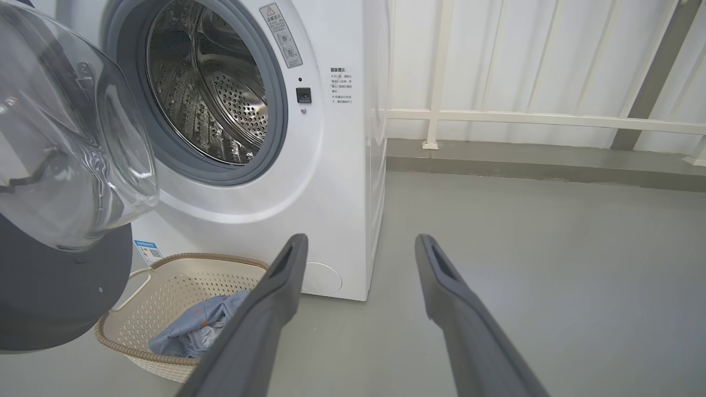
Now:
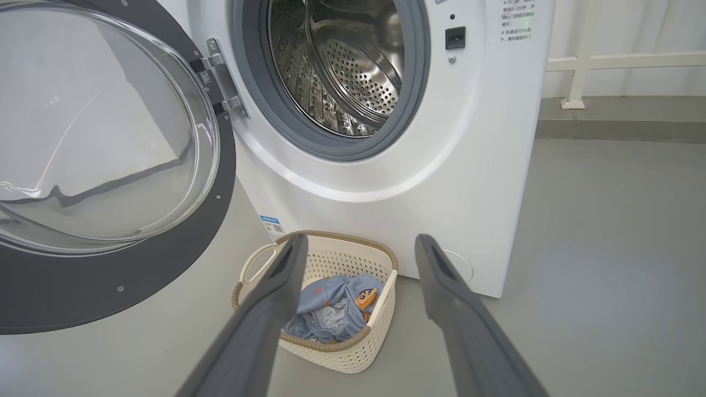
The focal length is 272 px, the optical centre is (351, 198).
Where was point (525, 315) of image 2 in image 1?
[380, 313]
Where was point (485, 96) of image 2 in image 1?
[328, 140]
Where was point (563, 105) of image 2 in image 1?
[423, 145]
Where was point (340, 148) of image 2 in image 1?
[219, 173]
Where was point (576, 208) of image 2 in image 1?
[426, 226]
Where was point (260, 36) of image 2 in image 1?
[139, 66]
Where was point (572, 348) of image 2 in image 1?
[412, 335]
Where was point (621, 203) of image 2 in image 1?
[458, 222]
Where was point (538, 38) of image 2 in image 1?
[356, 103]
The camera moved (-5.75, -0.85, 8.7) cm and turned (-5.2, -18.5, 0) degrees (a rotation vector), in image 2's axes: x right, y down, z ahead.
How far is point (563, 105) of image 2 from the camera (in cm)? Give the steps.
Same point in image 1: (423, 145)
Lens distortion: too large to triangulate
Depth ≈ 90.6 cm
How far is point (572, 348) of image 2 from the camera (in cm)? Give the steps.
Same point in image 1: (412, 335)
Lens distortion: too large to triangulate
Depth ≈ 41.6 cm
